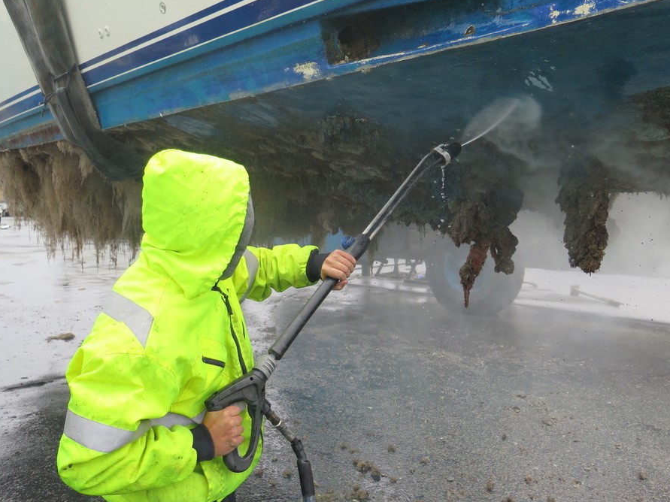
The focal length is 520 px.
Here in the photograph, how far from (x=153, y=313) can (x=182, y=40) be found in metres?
1.06

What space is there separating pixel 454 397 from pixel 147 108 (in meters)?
2.51

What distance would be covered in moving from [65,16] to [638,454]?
335 cm

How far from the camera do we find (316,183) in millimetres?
2492

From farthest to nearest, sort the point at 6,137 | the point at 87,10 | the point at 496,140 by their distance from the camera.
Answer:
1. the point at 6,137
2. the point at 87,10
3. the point at 496,140

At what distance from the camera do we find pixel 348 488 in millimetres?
2332

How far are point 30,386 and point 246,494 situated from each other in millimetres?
2202

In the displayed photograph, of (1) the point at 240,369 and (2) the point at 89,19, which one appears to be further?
(2) the point at 89,19

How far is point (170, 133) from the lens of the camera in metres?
2.23

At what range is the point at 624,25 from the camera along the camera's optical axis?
40.4 inches

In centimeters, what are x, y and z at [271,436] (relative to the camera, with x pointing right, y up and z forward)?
(-35, -102, 287)

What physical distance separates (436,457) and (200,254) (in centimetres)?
193

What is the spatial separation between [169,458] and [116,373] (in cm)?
21

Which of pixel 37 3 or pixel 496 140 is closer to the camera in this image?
pixel 496 140

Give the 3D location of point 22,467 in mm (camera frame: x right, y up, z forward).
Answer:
(-1560, -1082, 2661)

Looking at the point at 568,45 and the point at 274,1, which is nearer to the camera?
the point at 568,45

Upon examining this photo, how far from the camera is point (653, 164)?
66.5 inches

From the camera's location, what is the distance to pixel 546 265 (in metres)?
4.78

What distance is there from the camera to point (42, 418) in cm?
319

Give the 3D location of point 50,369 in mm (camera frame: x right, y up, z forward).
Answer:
(-2185, -909, 4073)

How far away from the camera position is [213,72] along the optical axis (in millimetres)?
1741

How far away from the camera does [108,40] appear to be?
2.05 m

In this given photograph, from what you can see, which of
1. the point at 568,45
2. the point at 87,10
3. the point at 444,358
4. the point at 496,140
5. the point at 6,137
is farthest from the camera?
the point at 444,358
